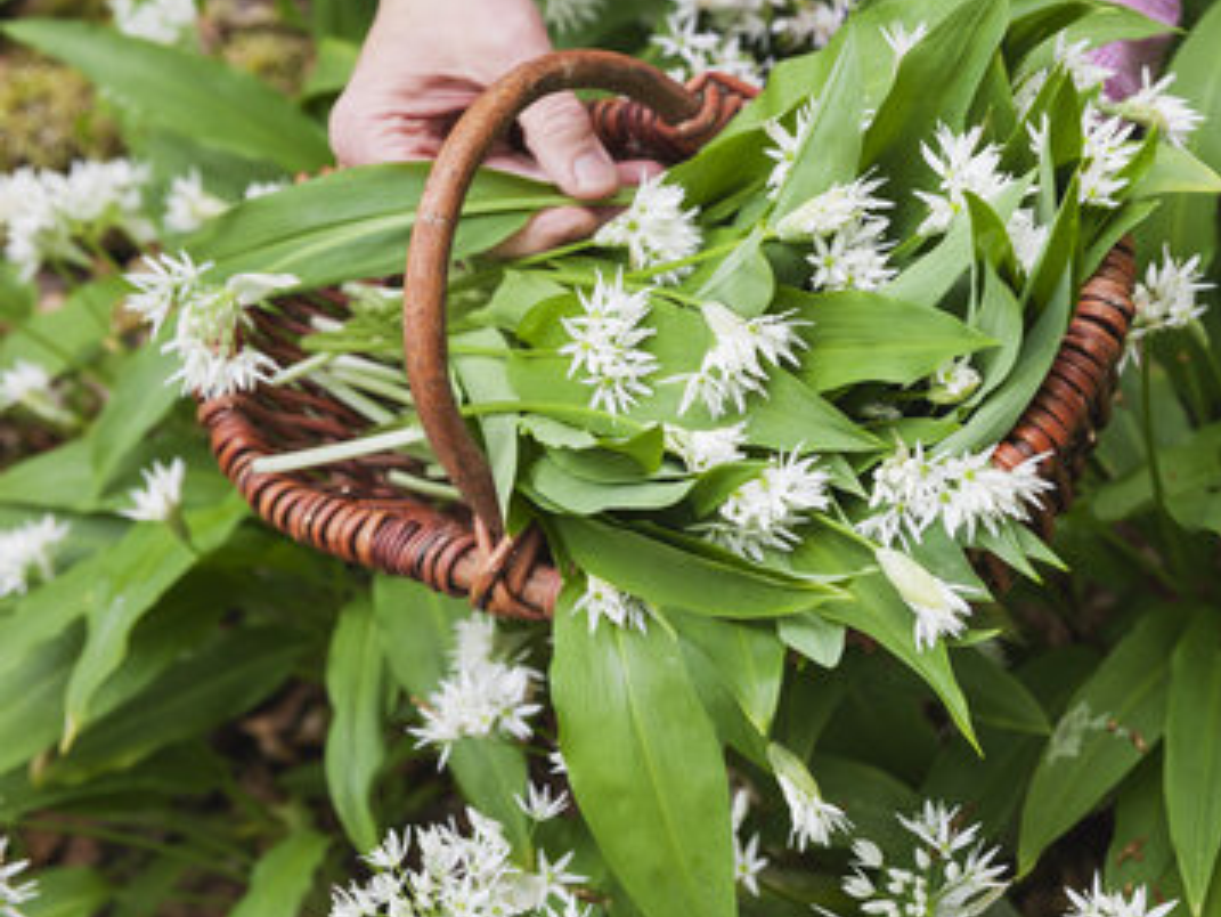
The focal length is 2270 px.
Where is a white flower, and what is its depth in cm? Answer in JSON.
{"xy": [477, 692], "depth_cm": 78.1}
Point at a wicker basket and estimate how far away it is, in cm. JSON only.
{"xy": [473, 525], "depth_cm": 81.7}
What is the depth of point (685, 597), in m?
0.726
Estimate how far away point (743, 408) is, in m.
0.736
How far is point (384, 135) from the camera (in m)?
0.853
